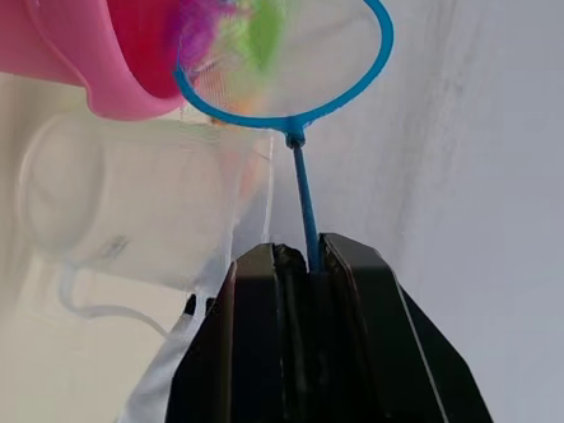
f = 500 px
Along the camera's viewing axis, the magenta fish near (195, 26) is 17.8 centimeters out.
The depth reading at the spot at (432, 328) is 6.7 centimeters.
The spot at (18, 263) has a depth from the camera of 22.8 centimeters.
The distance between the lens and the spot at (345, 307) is 6.9 centimeters.
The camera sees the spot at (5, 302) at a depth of 22.4 centimeters.
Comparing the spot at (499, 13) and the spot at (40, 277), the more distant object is the spot at (499, 13).
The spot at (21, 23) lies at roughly 11.6 centimeters from the camera.
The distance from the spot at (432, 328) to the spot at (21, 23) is 11.4 centimeters.
